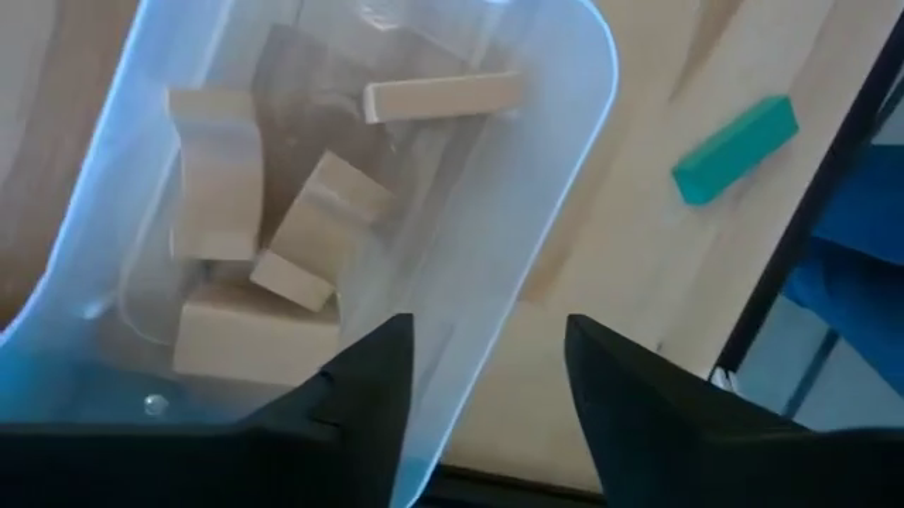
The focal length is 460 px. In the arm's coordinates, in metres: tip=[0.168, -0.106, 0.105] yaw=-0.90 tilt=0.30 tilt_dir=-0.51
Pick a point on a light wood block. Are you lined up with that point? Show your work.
Light wood block: at (444, 98)
Going straight down, the gripper lands at: (407, 242)
Error right in the image ≈ 0.011 m
Error up in the image ≈ 0.064 m
Image right, in the arm's axes = (cos(yaw), sin(yaw)) = (cos(-0.90), sin(-0.90)) = (0.622, -0.783)
Image up, in the arm's axes = (-sin(yaw), cos(yaw)) = (0.783, 0.622)
Move = error right × image right + error up × image up = 0.011 × (0.622, -0.783) + 0.064 × (0.783, 0.622) = (0.057, 0.031) m
Goal = tip + move = (0.168, -0.106) + (0.057, 0.031) = (0.225, -0.075) m
Length of the move = √(0.057² + 0.031²) = 0.065 m
Lined up (within 0.02 m)? 0.065 ≥ 0.02, so no
